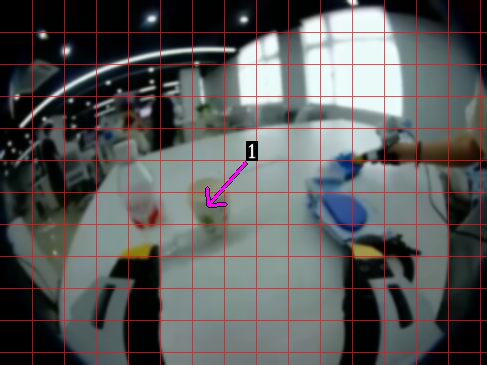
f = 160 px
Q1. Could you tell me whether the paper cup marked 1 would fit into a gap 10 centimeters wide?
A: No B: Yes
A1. B

